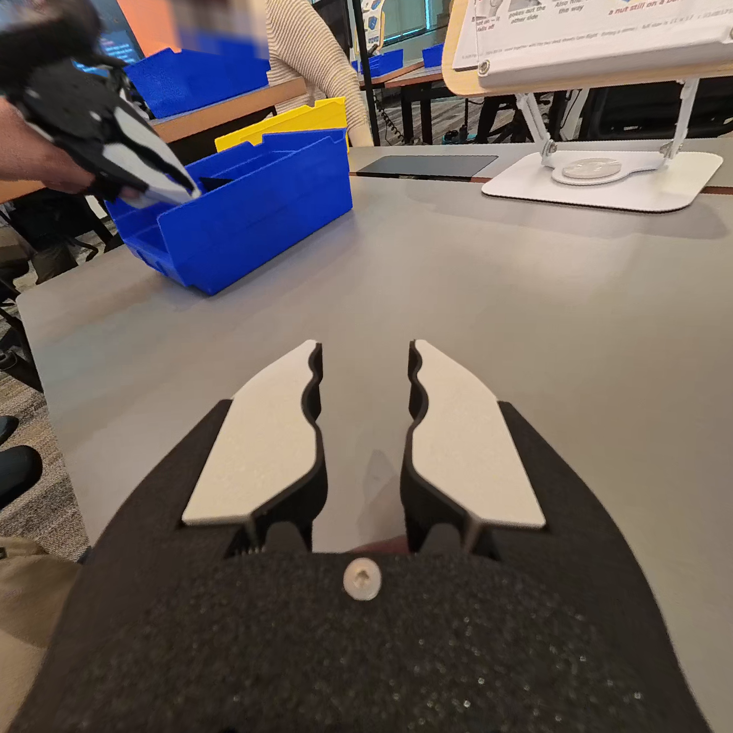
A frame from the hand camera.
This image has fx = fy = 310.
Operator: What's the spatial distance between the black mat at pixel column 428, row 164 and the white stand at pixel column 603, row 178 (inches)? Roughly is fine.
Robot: 12
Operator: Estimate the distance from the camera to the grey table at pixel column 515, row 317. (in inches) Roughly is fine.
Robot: 10
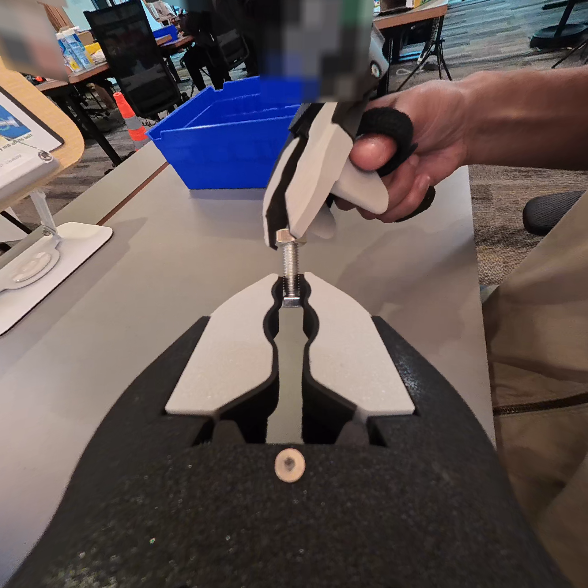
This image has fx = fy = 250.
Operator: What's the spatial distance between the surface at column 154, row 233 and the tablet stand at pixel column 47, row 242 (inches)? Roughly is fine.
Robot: 8
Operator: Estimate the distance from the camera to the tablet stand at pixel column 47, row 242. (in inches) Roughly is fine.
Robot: 17
